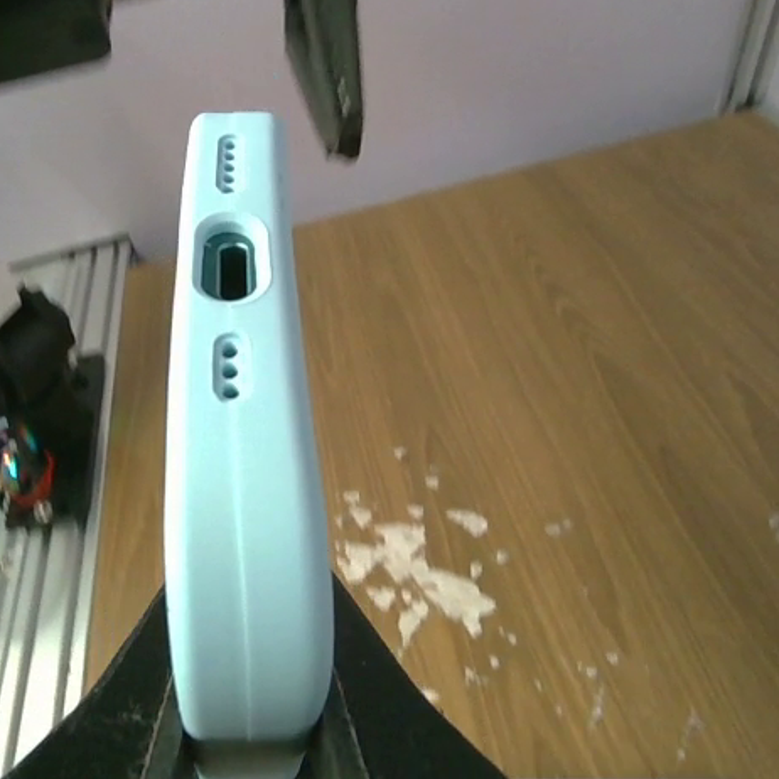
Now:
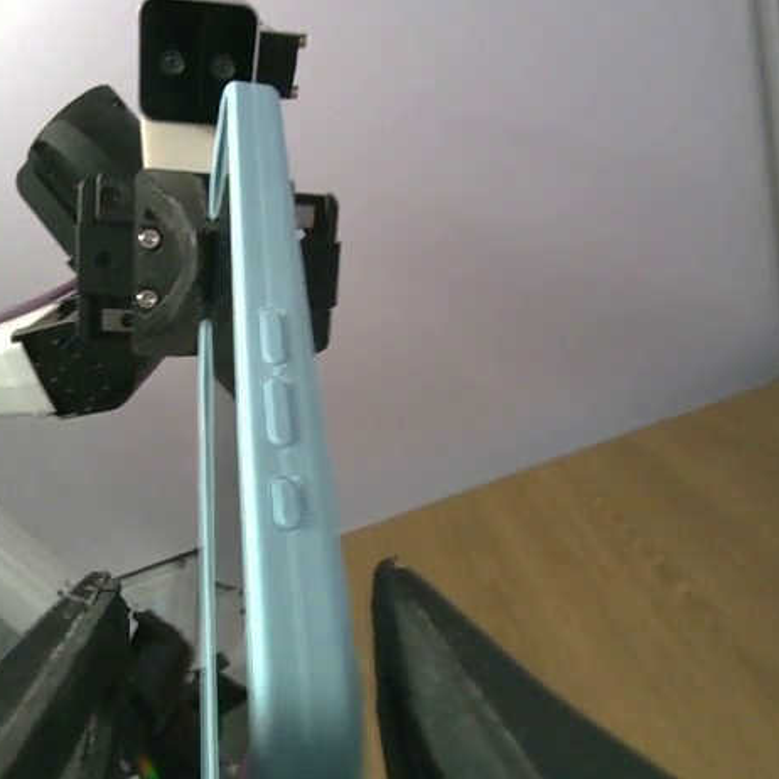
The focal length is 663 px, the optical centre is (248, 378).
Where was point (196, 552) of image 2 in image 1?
[87, 247]
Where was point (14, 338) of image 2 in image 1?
moved
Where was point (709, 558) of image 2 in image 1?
[593, 279]
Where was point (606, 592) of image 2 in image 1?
[492, 303]
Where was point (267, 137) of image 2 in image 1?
moved
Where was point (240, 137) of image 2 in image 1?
moved
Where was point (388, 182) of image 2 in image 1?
out of view
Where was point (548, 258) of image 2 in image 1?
out of view
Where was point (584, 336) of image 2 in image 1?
[531, 44]
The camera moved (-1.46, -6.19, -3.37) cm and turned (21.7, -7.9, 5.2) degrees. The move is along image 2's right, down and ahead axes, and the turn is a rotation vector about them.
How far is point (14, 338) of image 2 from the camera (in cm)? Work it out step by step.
In image 1: it moved, so can't triangulate
Estimated depth ≈ 38.2 cm
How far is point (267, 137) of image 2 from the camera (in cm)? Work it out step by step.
In image 1: it moved, so can't triangulate
Estimated depth ≈ 13.7 cm
